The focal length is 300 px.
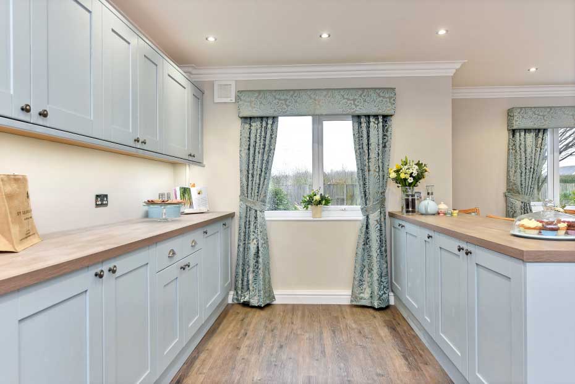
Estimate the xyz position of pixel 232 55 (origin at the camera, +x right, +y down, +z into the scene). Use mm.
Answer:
(-548, -1354, 2955)

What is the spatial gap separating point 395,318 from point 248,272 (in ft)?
5.03

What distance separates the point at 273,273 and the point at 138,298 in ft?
6.36

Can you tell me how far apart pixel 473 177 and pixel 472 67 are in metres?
1.43

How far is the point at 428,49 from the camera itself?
286cm

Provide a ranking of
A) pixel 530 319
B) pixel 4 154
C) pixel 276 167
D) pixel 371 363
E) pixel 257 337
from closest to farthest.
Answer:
pixel 530 319 < pixel 4 154 < pixel 371 363 < pixel 257 337 < pixel 276 167

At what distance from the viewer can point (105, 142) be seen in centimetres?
171

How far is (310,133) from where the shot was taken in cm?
343

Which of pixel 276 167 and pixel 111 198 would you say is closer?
pixel 111 198

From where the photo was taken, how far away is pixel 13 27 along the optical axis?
116 centimetres

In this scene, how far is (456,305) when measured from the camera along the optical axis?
5.82ft

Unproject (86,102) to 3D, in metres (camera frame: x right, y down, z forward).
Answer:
(-1.05, -0.46, 1.56)

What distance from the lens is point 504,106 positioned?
393 cm

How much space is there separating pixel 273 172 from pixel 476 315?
2.37 metres

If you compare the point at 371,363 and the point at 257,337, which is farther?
the point at 257,337

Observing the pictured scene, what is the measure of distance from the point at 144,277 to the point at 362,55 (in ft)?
9.02

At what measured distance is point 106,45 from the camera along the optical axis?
66.9 inches

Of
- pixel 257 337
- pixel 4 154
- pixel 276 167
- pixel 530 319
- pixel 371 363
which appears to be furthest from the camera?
pixel 276 167

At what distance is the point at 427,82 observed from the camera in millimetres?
3236

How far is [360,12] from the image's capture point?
7.40 feet

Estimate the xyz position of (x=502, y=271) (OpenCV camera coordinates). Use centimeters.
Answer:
(97, 36, 134)

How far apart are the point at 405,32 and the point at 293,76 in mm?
1193
